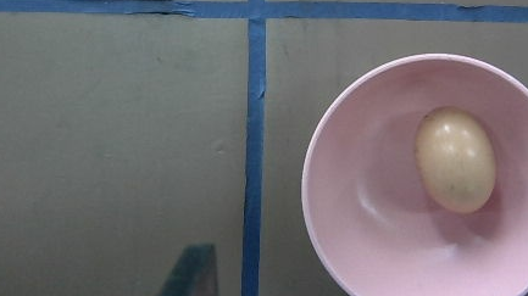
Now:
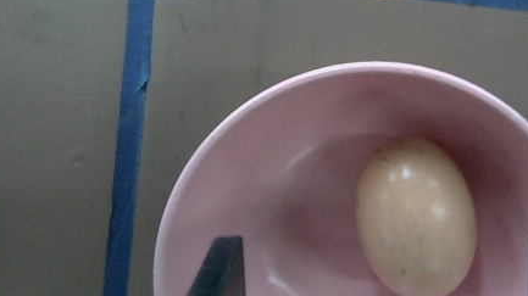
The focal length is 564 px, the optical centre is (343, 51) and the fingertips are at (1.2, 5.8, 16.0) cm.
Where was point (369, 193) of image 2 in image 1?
[424, 142]
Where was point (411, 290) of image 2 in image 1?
[456, 203]
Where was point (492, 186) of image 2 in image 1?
[502, 134]
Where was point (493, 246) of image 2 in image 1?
[506, 175]
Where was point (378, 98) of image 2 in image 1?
[423, 82]
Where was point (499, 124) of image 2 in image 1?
[503, 87]
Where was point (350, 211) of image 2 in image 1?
[411, 159]
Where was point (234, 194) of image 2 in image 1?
[339, 154]
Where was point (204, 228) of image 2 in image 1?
[325, 177]
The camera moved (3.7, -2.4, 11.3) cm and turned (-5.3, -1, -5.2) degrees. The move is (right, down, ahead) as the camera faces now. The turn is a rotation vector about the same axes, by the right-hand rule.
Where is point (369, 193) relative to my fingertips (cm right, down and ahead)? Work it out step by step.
Match in image 1: (424, 142)
Lens distortion: small
Without the rotation = (424, 142) rotated by (5.3, 1, 5.2) degrees = (427, 97)
Shift in y = 97 − 193 = -96 px
Pixels from centre = 97 − 51 = 46 px
Depth = (focal length × move down − pixels from centre × move ahead) ÷ shift = (564 × (-2.4) − 46 × 11.3) ÷ (-96) = (-1353.6 − 519.8) ÷ (-96) = -1873.4 ÷ (-96) = 19.5 cm
Right of the camera = (x − centre x) × depth ÷ focal length = (369 − 343) × 19.5 ÷ 564 = 0.9 cm
Down from the camera = (y − centre y) × depth ÷ focal length = (193 − 51) × 19.5 ÷ 564 = 4.9 cm
Offset = (right, down, depth) − fingertips = (0.9, 4.9, 19.5) − (1.2, 5.8, 16.0) = (-0.3, -0.9, 3.5) cm
Between the fingers? no
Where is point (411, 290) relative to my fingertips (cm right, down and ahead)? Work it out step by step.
Match in image 1: (456, 203)
Lens distortion: small
Without the rotation = (456, 203) rotated by (5.3, 1, 5.2) degrees = (452, 159)
Shift in y = 159 − 290 = -131 px
Pixels from centre = 159 − 51 = 108 px
Depth = (focal length × move down − pixels from centre × move ahead) ÷ shift = (564 × (-2.4) − 108 × 11.3) ÷ (-131) = (-1353.6 − 1220.4) ÷ (-131) = -2574 ÷ (-131) = 19.6 cm
Right of the camera = (x − centre x) × depth ÷ focal length = (411 − 343) × 19.6 ÷ 564 = 2.4 cm
Down from the camera = (y − centre y) × depth ÷ focal length = (290 − 51) × 19.6 ÷ 564 = 8.3 cm
Offset = (right, down, depth) − fingertips = (2.4, 8.3, 19.6) − (1.2, 5.8, 16.0) = (1.2, 2.5, 3.6) cm
Between the fingers? no
